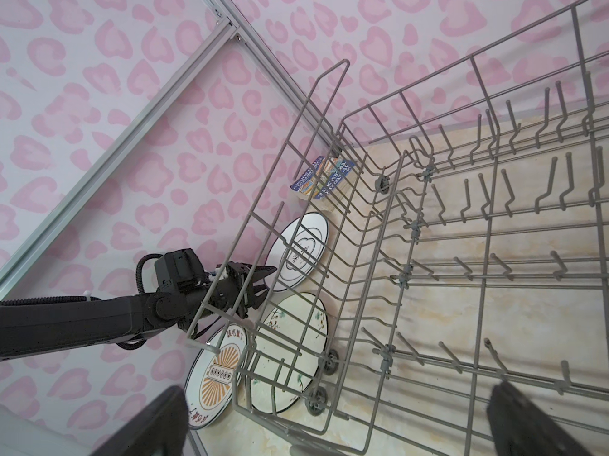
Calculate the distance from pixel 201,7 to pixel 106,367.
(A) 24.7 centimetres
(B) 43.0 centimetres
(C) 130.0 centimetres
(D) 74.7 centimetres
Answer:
D
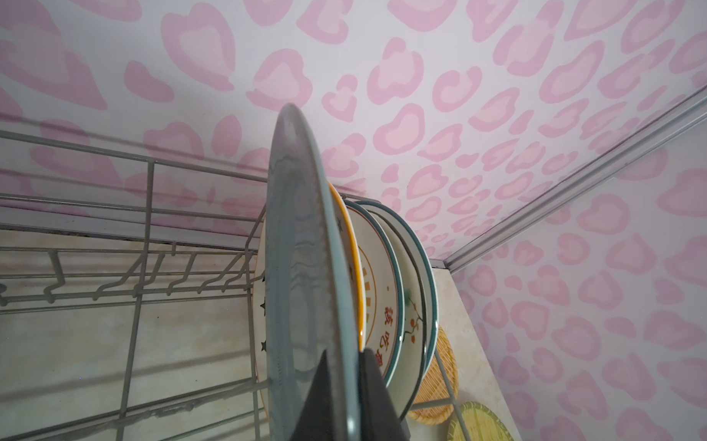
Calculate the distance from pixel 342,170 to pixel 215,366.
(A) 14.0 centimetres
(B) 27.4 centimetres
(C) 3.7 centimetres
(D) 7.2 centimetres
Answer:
B
